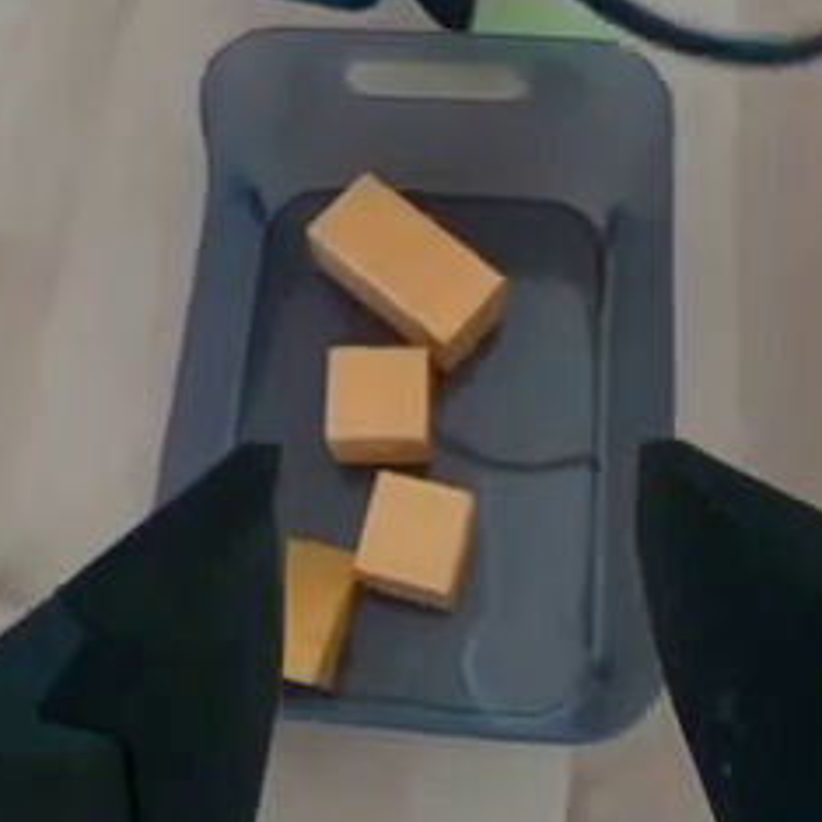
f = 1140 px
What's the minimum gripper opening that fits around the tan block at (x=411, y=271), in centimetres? 3.4
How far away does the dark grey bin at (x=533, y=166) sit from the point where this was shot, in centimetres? 39.4
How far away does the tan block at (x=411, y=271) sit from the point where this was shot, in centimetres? 35.5
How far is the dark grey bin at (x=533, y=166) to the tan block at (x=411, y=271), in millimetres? 70
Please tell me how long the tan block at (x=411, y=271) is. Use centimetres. 6.4
